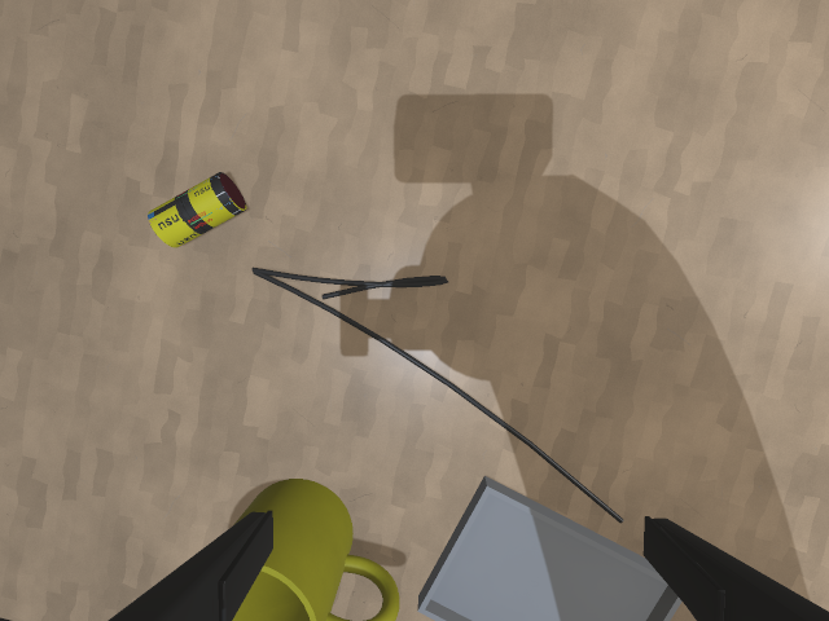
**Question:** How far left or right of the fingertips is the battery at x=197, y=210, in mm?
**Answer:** left 140 mm

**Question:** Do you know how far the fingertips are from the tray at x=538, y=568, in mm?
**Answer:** ~219 mm

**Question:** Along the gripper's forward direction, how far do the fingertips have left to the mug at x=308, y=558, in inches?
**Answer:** ~4.4 in

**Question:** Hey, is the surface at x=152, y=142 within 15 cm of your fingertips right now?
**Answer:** no

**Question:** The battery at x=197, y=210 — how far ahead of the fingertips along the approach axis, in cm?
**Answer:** ~14.7 cm

